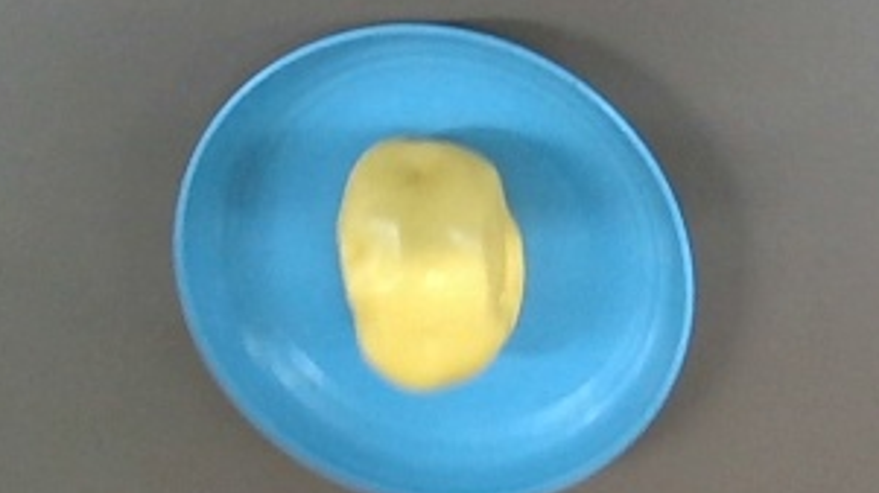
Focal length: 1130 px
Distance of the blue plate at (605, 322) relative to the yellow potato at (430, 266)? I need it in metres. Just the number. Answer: 0.080
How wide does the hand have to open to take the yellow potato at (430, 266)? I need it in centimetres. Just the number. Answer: 6.6
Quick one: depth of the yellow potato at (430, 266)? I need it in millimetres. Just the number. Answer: 393
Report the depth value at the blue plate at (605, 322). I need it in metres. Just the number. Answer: 0.438
